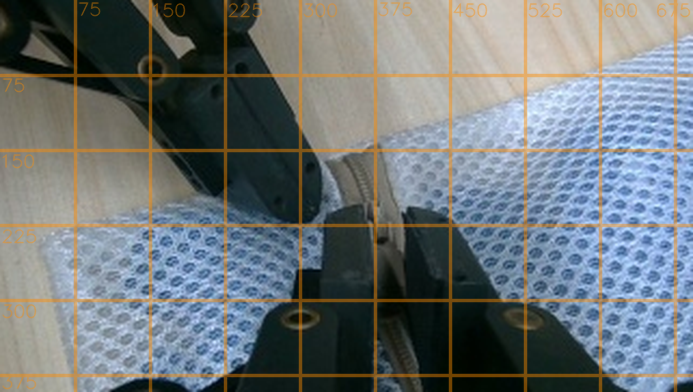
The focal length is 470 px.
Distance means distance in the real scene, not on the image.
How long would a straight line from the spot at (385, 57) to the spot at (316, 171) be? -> 5.7 cm
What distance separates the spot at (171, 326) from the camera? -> 8.9 cm
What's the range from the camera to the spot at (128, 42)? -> 7.5 cm
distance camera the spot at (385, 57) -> 14.5 cm
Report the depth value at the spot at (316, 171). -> 10.6 cm
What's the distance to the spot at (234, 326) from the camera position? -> 8.9 cm
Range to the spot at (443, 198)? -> 10.7 cm
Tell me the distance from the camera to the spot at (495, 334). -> 6.4 cm
